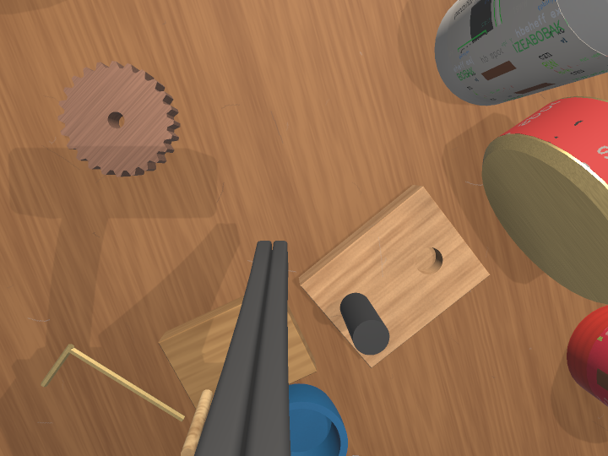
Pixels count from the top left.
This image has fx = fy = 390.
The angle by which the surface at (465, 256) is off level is 0 degrees.
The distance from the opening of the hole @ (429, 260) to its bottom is 0.009 metres.
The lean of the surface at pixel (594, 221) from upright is 0 degrees.
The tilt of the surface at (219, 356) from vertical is 90 degrees.
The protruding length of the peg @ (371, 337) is 0.035 metres.
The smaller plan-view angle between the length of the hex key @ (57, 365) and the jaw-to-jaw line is 37 degrees.
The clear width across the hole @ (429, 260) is 0.014 metres.
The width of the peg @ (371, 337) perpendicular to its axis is 0.015 metres.
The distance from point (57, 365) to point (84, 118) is 0.127 metres.
